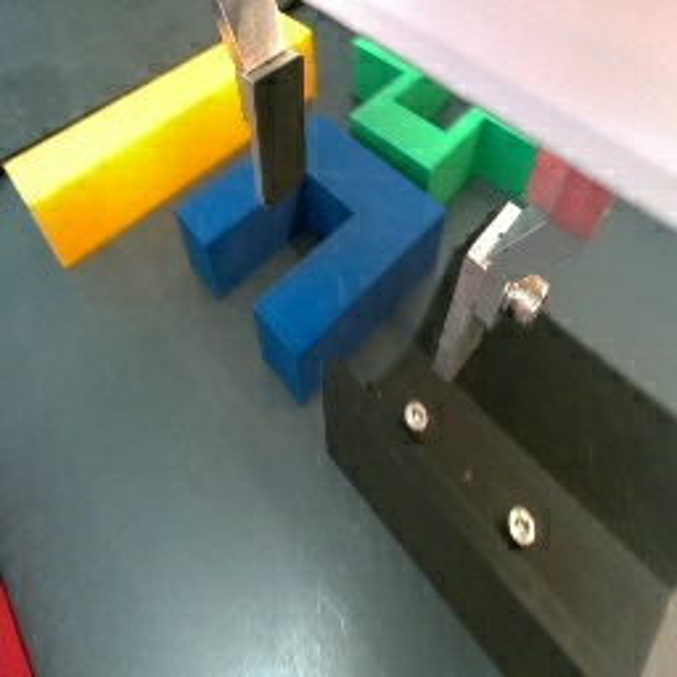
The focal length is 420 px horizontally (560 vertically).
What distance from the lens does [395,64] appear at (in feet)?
0.91

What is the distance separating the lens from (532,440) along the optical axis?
0.557 feet

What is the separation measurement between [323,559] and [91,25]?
1.071 ft

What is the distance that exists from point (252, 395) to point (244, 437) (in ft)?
0.06

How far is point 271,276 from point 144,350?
72mm

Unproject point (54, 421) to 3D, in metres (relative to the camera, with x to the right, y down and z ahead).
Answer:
(-0.130, 0.028, 0.194)

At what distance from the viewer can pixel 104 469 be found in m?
0.18

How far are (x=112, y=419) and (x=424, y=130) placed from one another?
0.666 ft

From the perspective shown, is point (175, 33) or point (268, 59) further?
point (175, 33)

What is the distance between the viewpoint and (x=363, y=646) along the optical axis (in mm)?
147

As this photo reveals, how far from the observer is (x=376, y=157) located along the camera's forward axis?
0.753ft

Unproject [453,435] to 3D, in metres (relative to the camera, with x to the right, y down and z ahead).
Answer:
(0.052, 0.030, 0.176)

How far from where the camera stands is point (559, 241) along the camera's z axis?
99 millimetres

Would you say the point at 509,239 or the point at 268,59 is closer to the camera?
the point at 509,239

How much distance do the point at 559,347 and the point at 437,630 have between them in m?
0.09

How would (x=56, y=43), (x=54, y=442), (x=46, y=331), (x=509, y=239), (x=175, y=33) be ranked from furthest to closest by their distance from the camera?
(x=175, y=33) > (x=56, y=43) > (x=46, y=331) > (x=54, y=442) > (x=509, y=239)

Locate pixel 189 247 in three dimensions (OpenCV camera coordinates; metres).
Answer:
(-0.076, -0.038, 0.222)

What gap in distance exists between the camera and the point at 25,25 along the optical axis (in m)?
0.28

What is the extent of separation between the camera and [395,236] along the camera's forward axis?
0.20 m

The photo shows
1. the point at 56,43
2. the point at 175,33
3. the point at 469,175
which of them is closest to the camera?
the point at 469,175

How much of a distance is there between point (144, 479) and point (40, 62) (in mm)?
252

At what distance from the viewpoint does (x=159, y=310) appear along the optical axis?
0.732 ft

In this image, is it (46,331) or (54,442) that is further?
(46,331)
